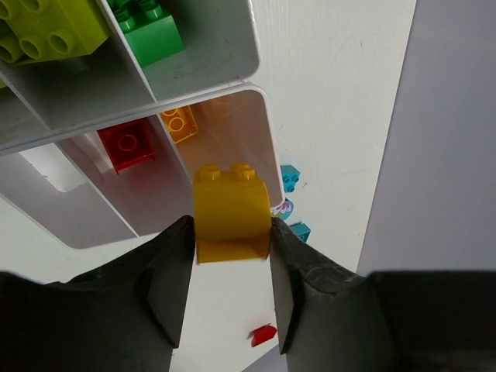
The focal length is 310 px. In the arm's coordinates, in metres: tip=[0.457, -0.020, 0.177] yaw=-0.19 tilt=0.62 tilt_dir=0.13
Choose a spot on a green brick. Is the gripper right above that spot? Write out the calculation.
Green brick: at (50, 30)
Going straight down, the gripper lands at: (231, 223)
Gap right in the picture: about -0.043 m
Gap up in the picture: about 0.080 m
Picture right, in the arm's axes = (cos(yaw), sin(yaw)) = (cos(-0.19), sin(-0.19)) = (0.982, -0.189)
Picture up, in the arm's axes = (-sin(yaw), cos(yaw)) = (0.189, 0.982)
Move = gap right * picture right + gap up * picture up = -0.043 * (0.982, -0.189) + 0.080 * (0.189, 0.982) = (-0.027, 0.087) m
Goal = tip + move = (0.457, -0.020) + (-0.027, 0.087) = (0.430, 0.067) m
Length of the move = sqrt((-0.027)^2 + 0.087^2) = 0.091 m
Lined up (within 0.02 m)? 0.091 >= 0.02, so no
